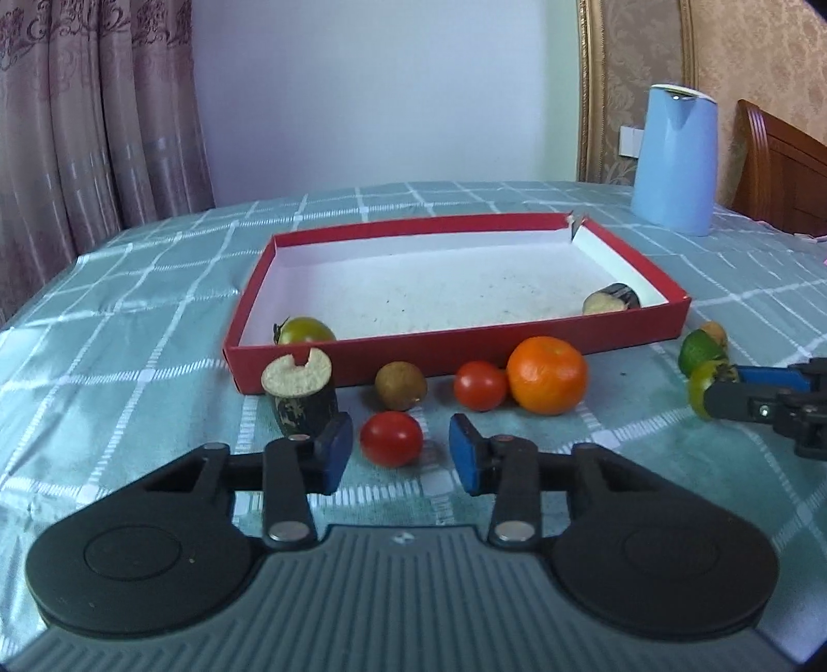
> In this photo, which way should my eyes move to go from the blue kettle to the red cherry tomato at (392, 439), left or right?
left
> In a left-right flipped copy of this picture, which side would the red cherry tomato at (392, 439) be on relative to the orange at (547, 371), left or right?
right
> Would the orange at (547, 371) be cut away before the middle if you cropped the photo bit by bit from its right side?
yes
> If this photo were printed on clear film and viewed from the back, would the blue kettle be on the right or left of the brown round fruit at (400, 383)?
left
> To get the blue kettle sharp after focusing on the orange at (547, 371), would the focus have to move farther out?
yes
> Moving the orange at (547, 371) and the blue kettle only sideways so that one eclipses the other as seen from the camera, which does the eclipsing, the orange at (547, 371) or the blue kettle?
the orange
